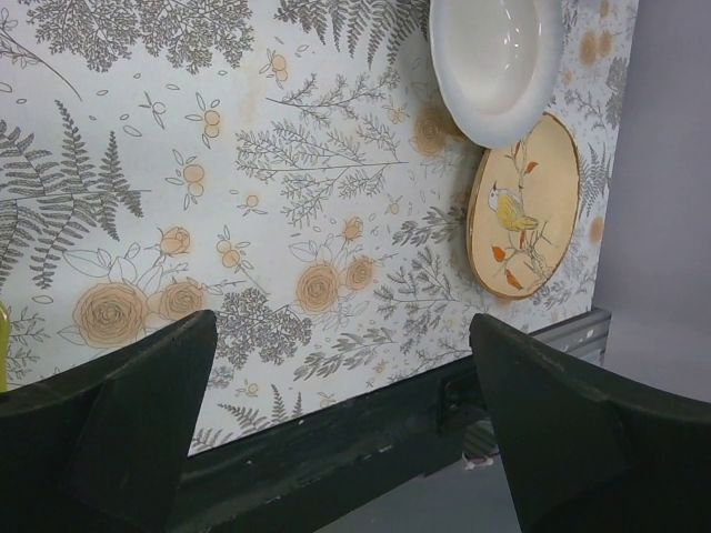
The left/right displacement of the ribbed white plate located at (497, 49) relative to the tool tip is 5.4 in to the right.
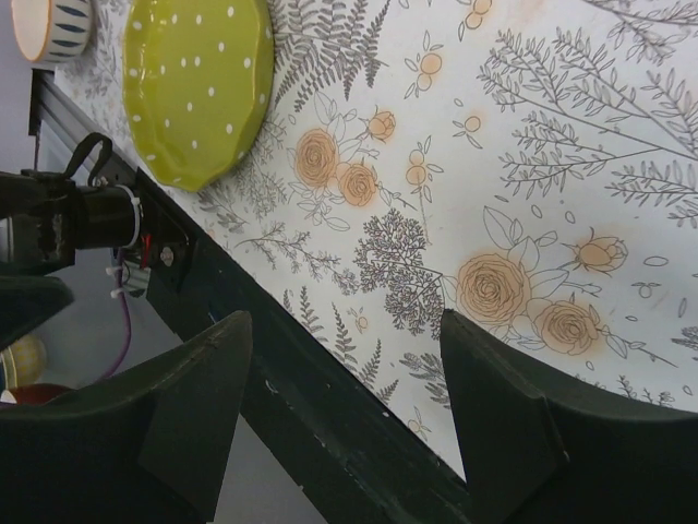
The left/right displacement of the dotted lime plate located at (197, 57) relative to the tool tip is 4.9 in to the left.
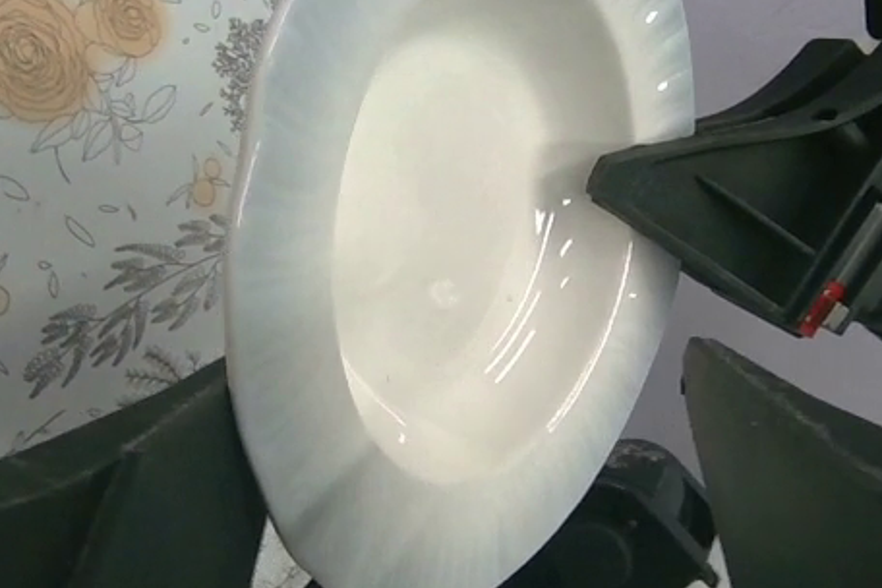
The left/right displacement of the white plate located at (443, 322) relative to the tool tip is 0.5 in to the left.
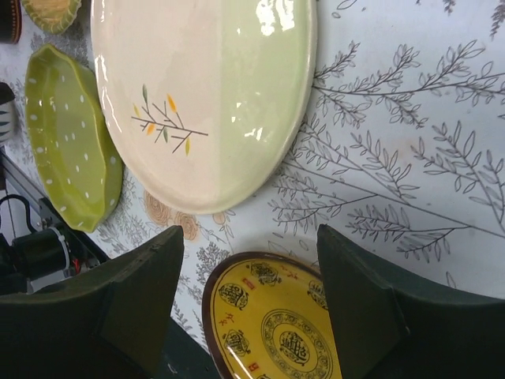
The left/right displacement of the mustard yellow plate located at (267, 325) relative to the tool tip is 0.5 in to the right.
